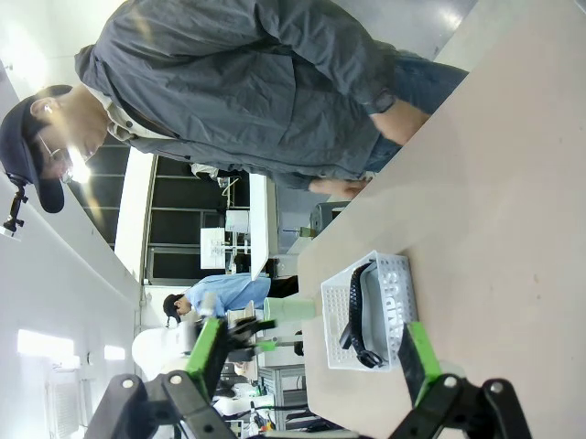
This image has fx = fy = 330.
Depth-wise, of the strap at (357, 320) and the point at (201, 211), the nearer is the strap at (357, 320).
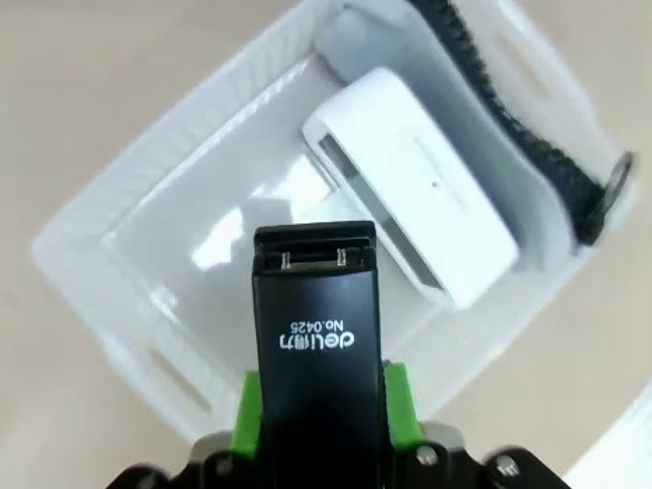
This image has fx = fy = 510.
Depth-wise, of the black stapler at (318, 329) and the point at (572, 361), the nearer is the black stapler at (318, 329).
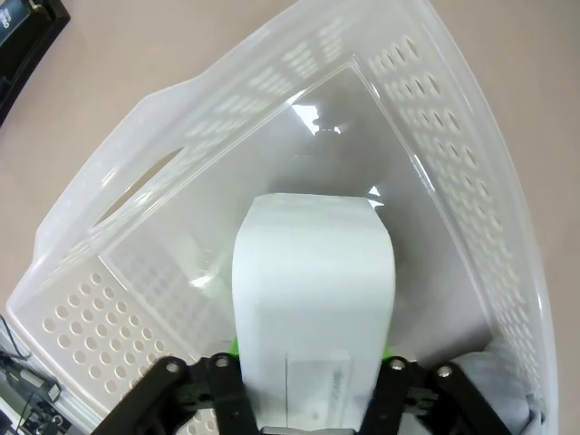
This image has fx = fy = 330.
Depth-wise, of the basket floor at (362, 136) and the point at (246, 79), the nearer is the point at (246, 79).
